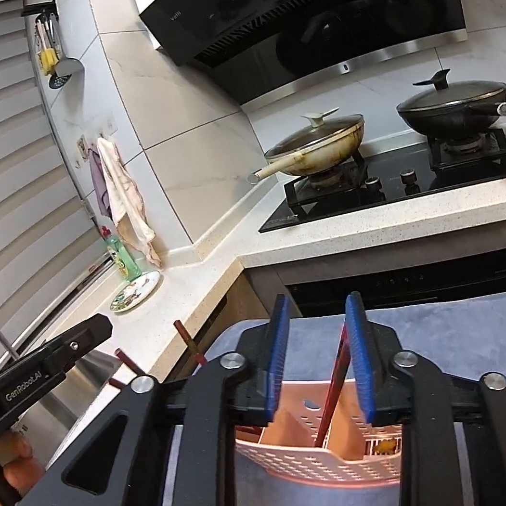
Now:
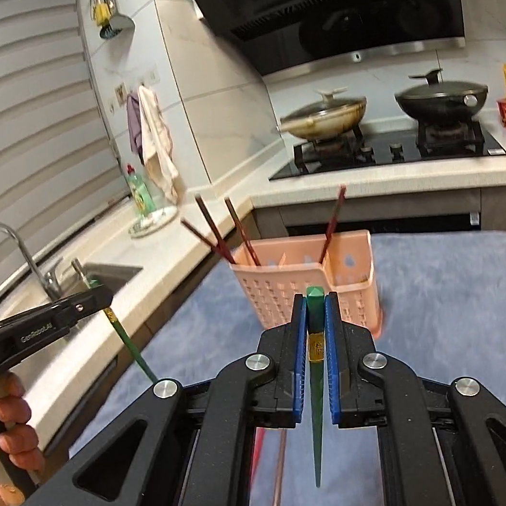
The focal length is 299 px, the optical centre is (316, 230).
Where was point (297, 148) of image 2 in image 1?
[288, 186]
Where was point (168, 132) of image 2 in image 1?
[136, 188]
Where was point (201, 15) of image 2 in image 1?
[157, 44]
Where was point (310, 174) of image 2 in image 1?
[307, 220]
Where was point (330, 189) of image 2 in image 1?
[334, 241]
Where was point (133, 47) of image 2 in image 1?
[86, 94]
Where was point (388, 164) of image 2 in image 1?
[402, 200]
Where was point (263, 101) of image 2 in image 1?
[245, 133]
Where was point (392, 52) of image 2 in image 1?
[384, 57]
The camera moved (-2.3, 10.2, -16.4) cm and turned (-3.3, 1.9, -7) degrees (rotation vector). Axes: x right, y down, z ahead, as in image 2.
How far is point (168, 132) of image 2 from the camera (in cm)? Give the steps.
Same point in image 1: (136, 188)
Lens distortion: too large to triangulate
Depth by eye ~ 89.2 cm
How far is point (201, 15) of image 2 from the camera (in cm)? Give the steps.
Same point in image 1: (157, 44)
Lens distortion: too large to triangulate
Depth by eye ~ 84.2 cm
